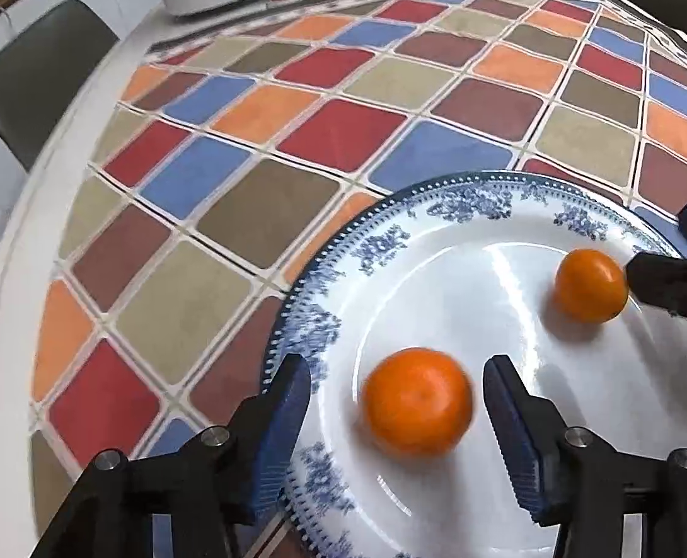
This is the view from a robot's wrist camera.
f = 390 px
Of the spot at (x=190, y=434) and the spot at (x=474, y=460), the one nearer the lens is the spot at (x=474, y=460).
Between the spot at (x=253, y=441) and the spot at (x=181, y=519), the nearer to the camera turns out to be the spot at (x=181, y=519).
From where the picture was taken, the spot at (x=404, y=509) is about 12.5 cm away.
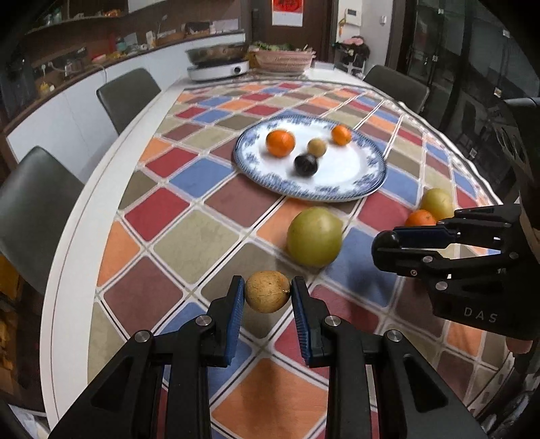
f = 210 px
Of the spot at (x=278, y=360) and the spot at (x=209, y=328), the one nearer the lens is the spot at (x=209, y=328).
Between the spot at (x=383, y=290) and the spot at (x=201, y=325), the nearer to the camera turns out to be the spot at (x=201, y=325).
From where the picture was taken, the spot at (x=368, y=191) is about 21.7 cm away.
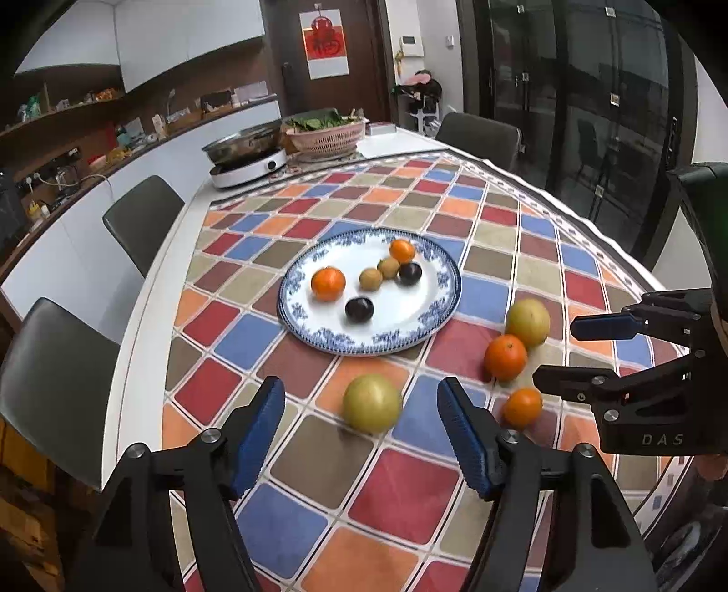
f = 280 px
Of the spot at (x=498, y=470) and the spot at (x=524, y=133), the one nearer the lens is the spot at (x=498, y=470).
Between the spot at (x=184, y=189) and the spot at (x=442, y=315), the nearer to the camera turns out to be the spot at (x=442, y=315).
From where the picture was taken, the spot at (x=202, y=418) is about 23.8 cm away.
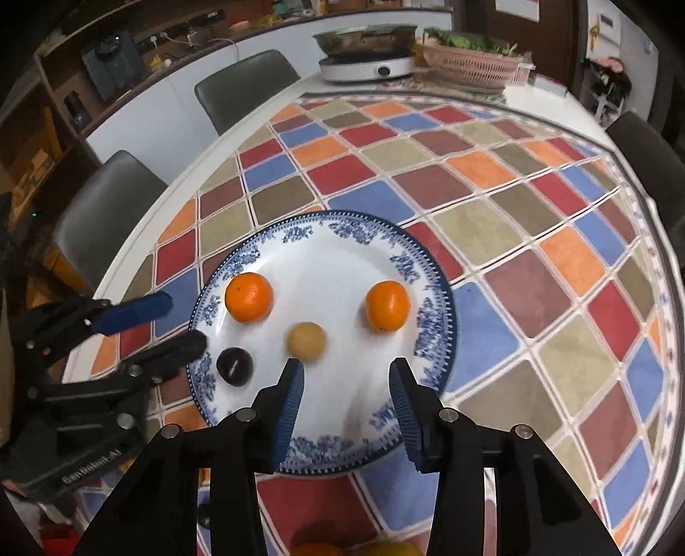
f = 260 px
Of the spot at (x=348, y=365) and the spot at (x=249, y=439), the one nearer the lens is the spot at (x=249, y=439).
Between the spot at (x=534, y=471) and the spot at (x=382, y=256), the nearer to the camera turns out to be the spot at (x=534, y=471).
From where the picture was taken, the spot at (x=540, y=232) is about 20.5 cm away.
